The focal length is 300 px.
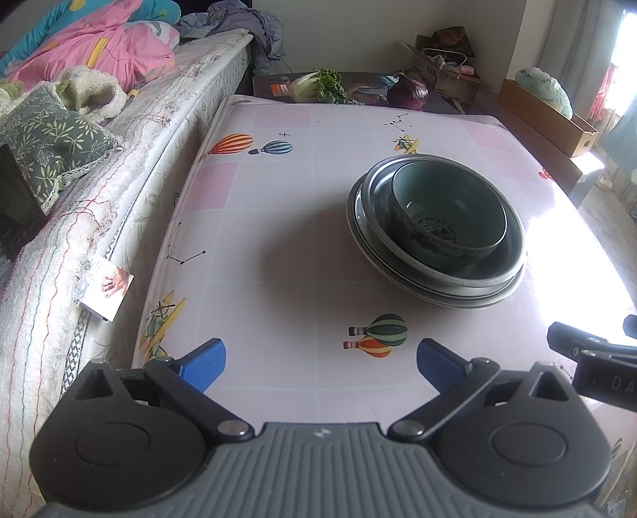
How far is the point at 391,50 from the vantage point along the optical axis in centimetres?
147.1

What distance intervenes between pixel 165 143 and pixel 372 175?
0.38 meters

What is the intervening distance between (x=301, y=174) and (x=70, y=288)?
29.8 cm

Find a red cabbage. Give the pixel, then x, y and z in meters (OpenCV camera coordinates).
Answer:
(408,93), at (0.200, -0.410, 0.574)

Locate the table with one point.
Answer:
[279,239]

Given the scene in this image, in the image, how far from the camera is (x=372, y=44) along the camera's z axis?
1440 millimetres

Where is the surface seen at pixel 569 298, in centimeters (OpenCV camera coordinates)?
(30.6, 3.3, 27.0)

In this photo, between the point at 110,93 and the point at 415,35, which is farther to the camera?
the point at 415,35

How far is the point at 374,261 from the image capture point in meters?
0.24

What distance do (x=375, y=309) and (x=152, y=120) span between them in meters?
0.45

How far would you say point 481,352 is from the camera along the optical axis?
234mm

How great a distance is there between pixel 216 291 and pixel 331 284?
106 mm

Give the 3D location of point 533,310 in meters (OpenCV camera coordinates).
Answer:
(0.229, 0.042, 0.261)

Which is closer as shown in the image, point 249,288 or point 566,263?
point 249,288

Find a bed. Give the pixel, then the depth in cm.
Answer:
[131,132], 34.3 cm

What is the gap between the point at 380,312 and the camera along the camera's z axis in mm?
255

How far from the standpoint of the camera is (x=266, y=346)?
0.23 m

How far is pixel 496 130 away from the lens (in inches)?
20.62

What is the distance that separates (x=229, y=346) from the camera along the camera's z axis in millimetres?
230

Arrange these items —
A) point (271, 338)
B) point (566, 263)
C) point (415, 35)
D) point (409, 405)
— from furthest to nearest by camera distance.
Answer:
point (415, 35) → point (566, 263) → point (271, 338) → point (409, 405)
